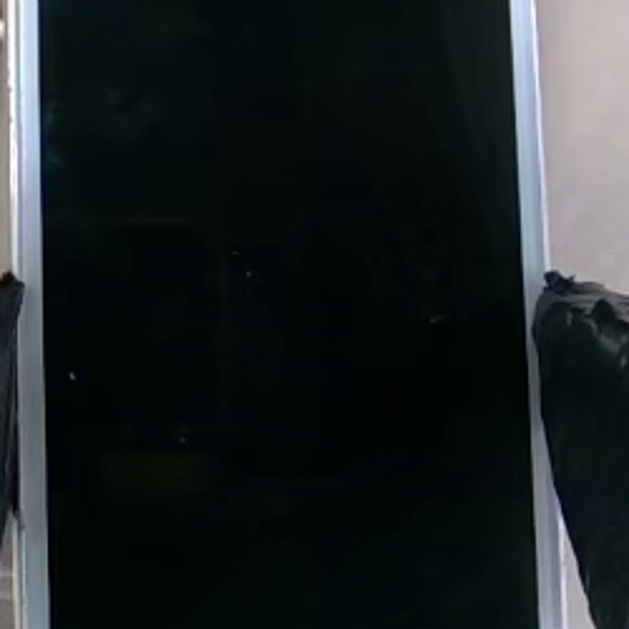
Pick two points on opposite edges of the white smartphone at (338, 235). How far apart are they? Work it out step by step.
Actual size ≈ 5.6 cm
Edges: (13, 242), (544, 231)
Size in pixels = √((544 - 13)² + (242 - 231)²) = 531 px
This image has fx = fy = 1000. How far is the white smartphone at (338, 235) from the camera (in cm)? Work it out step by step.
Distance = focal length · actual size / size in pixels = 1000 · 5.6 / 531 = 10.5 cm
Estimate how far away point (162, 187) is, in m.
0.101
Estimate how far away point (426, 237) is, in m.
0.102
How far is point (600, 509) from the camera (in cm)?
8.6
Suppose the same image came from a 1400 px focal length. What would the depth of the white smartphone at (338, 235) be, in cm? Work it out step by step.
Distance = focal length · actual size / size in pixels = 1400 · 5.6 / 531 = 14.8 cm
